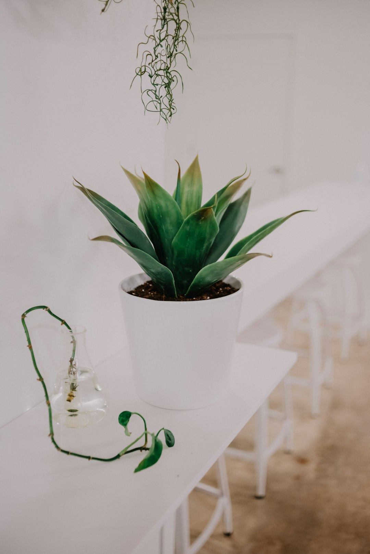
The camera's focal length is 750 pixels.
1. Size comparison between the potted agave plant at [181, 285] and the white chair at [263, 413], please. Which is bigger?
the white chair
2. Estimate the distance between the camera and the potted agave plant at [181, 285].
1.163 metres
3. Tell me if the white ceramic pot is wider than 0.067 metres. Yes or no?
yes
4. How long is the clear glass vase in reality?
0.149 metres
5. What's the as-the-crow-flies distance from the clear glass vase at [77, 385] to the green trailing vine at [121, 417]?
0.091 metres
